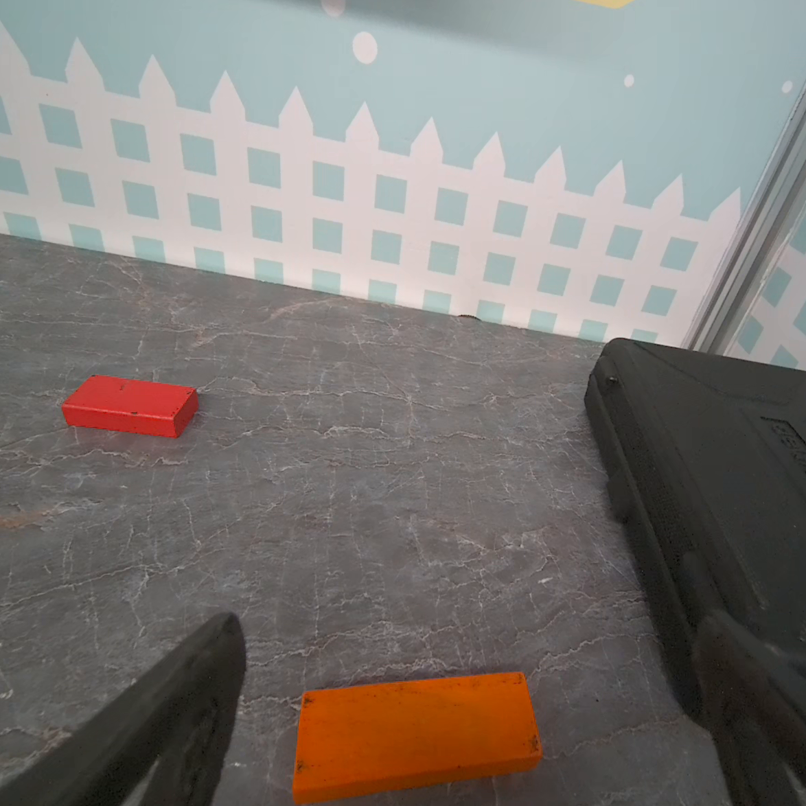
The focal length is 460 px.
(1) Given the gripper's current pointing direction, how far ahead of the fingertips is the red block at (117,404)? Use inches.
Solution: roughly 7 inches
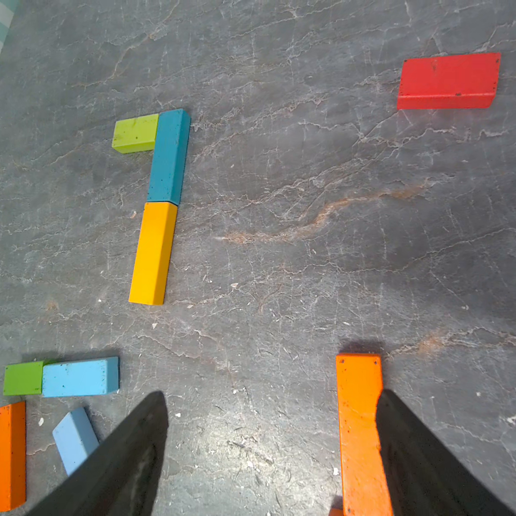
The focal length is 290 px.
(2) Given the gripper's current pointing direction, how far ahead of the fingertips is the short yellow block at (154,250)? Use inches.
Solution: roughly 7 inches
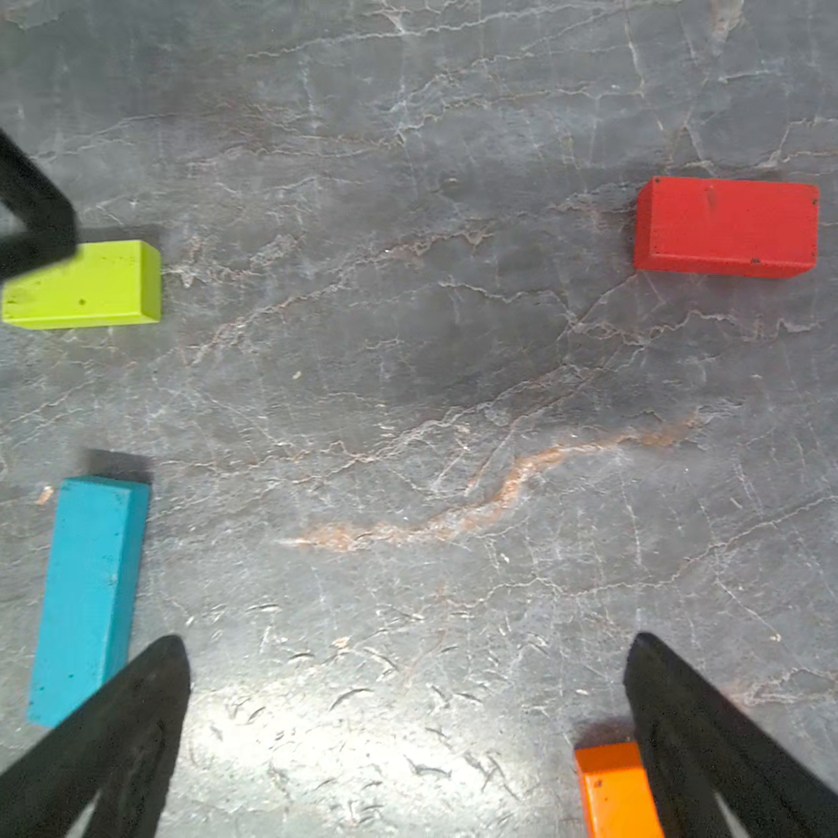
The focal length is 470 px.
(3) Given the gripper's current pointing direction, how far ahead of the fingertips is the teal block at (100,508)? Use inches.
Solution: roughly 3 inches
